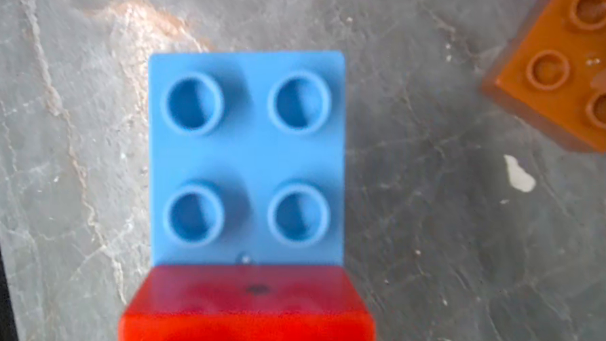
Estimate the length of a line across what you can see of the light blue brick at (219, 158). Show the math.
Actual size ≈ 3.1 cm
Opposite edges: (150, 158), (344, 158)
Size in pixels = 344 - 150 = 194 px
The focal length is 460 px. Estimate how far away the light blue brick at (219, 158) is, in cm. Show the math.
Depth = focal length · actual size / size in pixels = 460 · 3.1 / 194 = 7.4 cm
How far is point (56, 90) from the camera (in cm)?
17.3
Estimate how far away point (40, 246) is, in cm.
17.8
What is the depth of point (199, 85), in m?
0.072
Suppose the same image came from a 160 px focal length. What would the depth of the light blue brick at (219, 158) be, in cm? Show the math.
Depth = focal length · actual size / size in pixels = 160 · 3.1 / 194 = 2.6 cm
